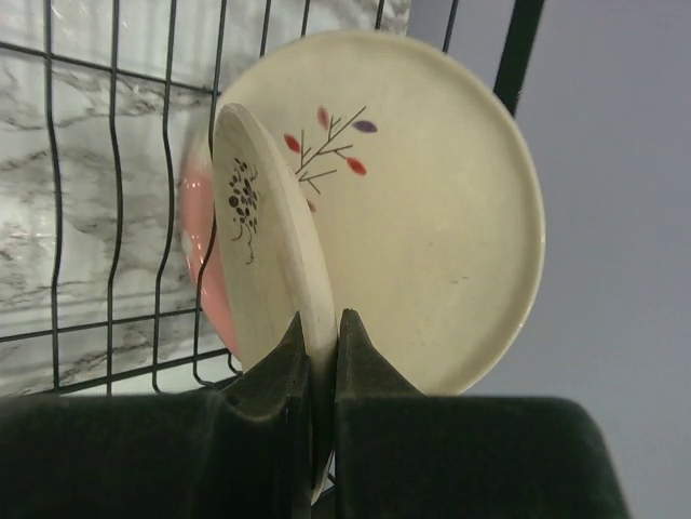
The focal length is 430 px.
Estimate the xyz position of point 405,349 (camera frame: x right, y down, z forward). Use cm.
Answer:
(3.1, 4.8, 23.3)

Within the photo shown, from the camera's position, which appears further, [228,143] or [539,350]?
[539,350]

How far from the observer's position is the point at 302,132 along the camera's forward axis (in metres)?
0.232

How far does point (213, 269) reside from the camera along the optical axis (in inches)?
10.60

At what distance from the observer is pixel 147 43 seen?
0.224 metres

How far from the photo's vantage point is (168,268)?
0.273m

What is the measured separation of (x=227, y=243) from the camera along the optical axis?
0.222m

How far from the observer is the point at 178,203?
265 mm

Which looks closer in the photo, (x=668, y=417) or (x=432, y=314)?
(x=432, y=314)

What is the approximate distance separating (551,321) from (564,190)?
0.325 feet

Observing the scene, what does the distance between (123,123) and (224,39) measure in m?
0.079

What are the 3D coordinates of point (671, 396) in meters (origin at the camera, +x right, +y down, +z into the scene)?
(0.213, 0.089, 0.276)

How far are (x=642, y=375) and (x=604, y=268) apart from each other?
0.252ft

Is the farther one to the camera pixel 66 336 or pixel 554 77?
pixel 554 77

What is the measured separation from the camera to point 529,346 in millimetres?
339

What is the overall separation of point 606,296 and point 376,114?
210mm

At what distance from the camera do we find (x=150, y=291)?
26.9 cm

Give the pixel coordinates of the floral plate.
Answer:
(271, 238)
